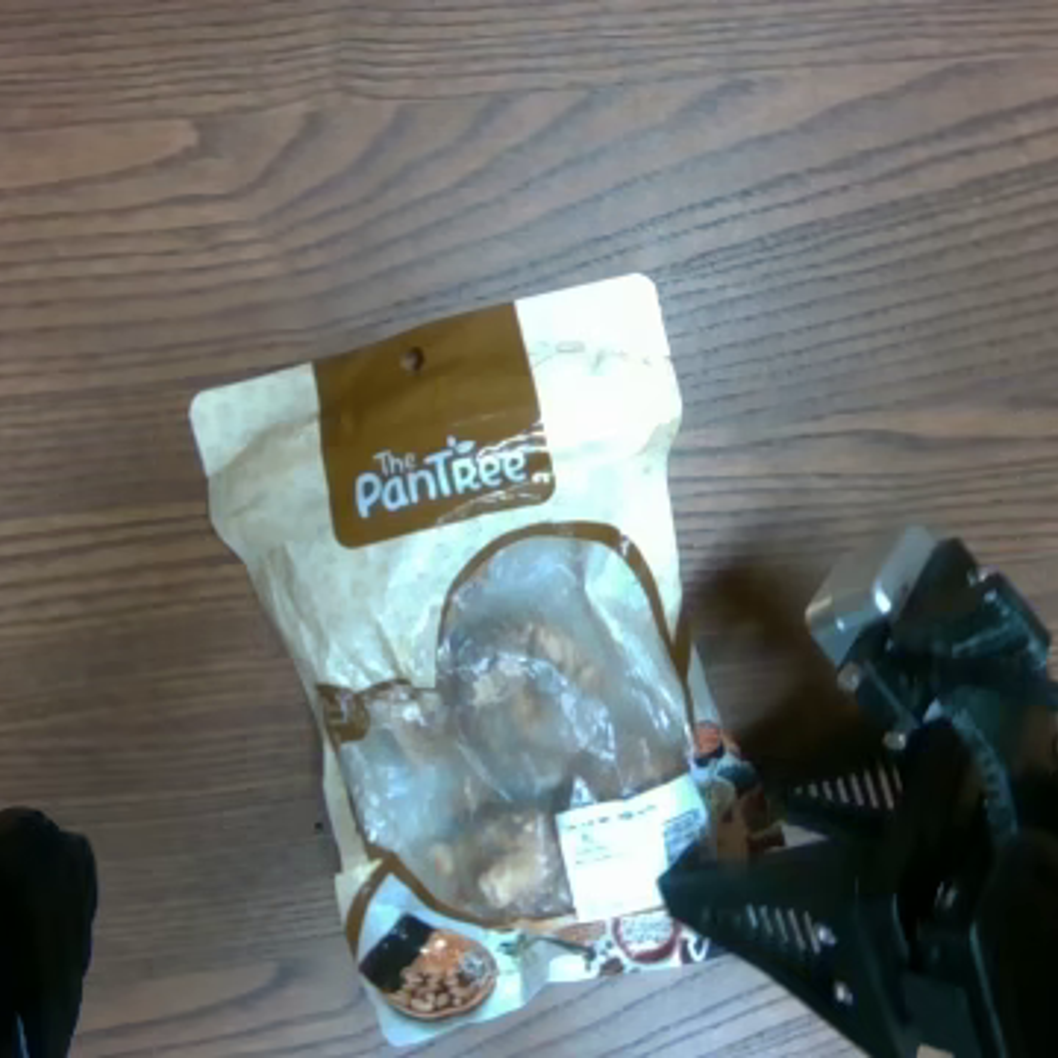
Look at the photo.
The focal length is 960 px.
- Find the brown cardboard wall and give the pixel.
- brown cardboard wall not found
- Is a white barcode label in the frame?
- yes
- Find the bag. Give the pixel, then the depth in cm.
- (468,648), 30.0 centimeters
